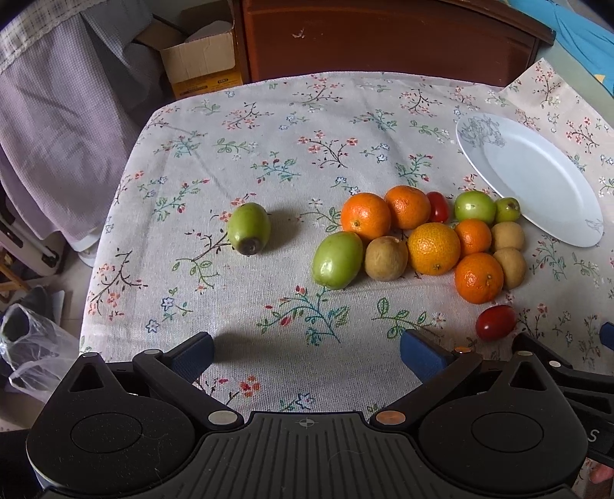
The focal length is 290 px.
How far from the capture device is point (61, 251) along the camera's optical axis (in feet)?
1.89

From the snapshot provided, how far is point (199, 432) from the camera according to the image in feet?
0.20

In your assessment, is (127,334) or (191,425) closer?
(191,425)

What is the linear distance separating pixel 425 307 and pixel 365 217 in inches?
2.60

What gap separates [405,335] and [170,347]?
0.431 feet

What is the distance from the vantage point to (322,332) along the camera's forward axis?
158 millimetres

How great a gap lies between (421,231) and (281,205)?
0.335ft

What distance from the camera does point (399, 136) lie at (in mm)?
255

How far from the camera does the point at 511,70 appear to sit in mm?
288

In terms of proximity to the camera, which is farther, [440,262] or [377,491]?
[440,262]

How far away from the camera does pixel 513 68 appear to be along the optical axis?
0.929 feet

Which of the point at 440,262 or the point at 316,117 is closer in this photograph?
the point at 440,262

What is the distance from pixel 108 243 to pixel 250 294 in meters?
0.13

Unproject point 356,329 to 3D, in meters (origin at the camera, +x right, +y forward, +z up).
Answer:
(0.027, 0.158, -0.036)

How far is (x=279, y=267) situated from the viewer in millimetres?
180

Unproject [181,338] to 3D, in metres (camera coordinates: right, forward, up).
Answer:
(-0.075, 0.154, -0.043)

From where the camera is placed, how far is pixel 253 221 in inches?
6.76
